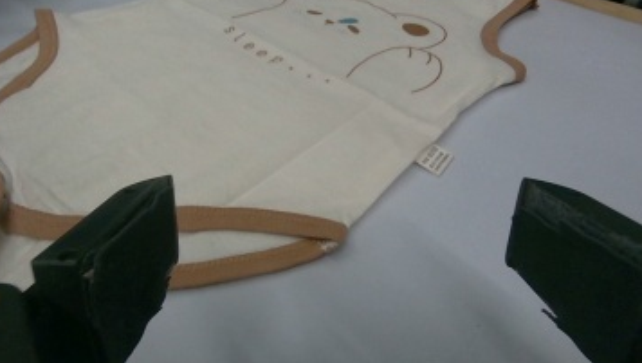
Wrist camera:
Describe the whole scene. A cream-coloured garment with brown trim lies flat on a pale surface. It has a simple cartoon animal and the word "sleep" printed on it, and a small white tag sticks out from its side. Two dark gripper jaws are visible in the foreground, one on each side.
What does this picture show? It shows a cream baby-style garment with brown edging on a pale surface, seen between two dark gripper jaws.
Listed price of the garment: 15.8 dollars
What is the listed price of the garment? 15.8 dollars
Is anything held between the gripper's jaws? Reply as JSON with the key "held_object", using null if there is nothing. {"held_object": null}
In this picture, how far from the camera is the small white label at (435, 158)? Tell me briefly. Around 20.7 cm.
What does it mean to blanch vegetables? Boil briefly, then cool in ice water
